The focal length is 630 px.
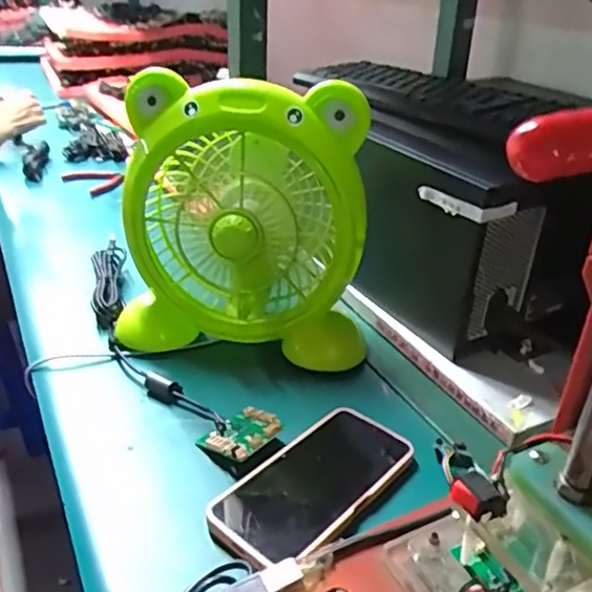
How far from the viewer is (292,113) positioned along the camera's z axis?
55.5cm

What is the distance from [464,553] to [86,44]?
1.60 m

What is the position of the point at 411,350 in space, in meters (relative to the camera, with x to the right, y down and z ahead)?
(0.122, 0.057, 0.665)

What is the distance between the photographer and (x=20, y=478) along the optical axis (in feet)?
4.65

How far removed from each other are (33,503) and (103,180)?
744mm

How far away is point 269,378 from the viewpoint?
63.7 cm

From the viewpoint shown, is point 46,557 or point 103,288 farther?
point 46,557

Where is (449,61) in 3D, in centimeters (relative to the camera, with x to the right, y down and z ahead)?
(24.1, -36.7, 98.5)

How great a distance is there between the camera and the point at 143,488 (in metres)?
0.51

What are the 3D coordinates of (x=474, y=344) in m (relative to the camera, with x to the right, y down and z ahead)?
(0.178, 0.049, 0.627)

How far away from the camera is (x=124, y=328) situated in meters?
0.66

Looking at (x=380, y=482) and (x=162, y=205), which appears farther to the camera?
(x=162, y=205)

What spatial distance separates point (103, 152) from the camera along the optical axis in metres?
1.20

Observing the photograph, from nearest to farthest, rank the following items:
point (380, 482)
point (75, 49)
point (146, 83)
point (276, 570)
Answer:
point (276, 570) → point (380, 482) → point (146, 83) → point (75, 49)

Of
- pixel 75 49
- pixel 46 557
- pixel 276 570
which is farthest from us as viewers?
pixel 75 49

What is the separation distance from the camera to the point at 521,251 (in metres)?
0.60

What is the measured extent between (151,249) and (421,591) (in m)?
0.42

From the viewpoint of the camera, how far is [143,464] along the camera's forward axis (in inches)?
20.52

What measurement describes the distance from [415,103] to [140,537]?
53.0cm

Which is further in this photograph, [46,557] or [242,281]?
[46,557]

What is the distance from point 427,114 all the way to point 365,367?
30.4cm

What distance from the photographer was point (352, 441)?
533 mm

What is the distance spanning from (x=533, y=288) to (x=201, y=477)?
0.39 m
